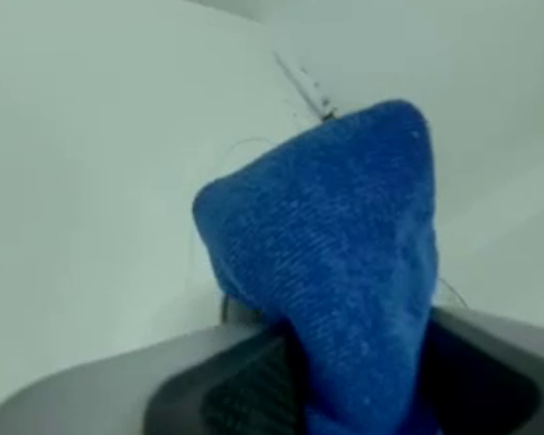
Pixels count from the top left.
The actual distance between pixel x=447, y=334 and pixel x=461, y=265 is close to one thousand seventy-nine millimetres.
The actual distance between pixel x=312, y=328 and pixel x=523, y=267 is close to one thousand two hundred fifty-five millimetres.
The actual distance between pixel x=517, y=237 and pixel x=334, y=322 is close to one thousand one hundred thirty-six millimetres.
